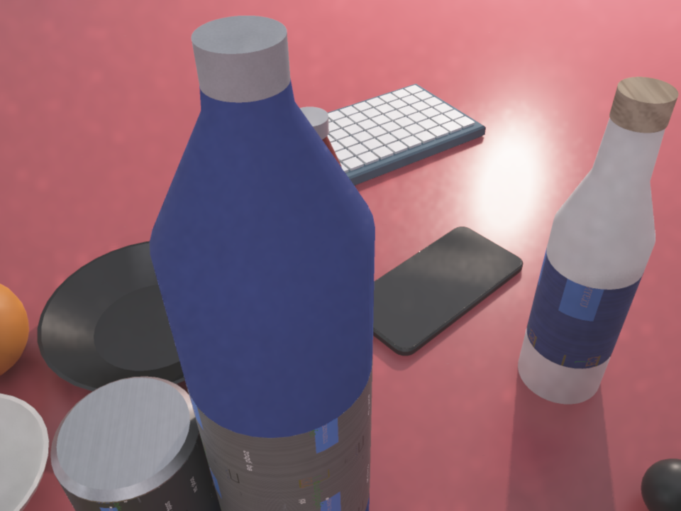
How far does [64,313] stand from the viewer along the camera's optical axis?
0.524m

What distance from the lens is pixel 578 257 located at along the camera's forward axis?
1.274 ft

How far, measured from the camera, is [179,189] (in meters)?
0.228

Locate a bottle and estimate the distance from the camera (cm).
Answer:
(597,250), 38.0 cm

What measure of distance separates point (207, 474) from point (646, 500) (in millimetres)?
262

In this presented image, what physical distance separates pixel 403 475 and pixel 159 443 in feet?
0.578

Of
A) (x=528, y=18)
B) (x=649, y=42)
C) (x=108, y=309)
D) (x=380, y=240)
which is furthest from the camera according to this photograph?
(x=528, y=18)

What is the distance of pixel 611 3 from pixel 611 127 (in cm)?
82.4

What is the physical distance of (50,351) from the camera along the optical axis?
0.487 metres

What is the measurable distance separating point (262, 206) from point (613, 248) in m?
0.244

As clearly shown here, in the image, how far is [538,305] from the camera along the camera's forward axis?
0.439m

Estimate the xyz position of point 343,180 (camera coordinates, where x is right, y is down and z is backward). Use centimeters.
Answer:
(0.1, -2.8, -24.1)

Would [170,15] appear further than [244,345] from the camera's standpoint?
Yes

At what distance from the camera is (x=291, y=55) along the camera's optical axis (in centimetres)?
92.3

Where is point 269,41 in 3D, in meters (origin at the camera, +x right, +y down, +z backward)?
(-0.022, -0.066, -0.200)

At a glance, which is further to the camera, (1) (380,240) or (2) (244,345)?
(1) (380,240)

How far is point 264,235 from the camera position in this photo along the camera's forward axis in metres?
0.218

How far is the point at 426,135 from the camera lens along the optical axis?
0.720 m
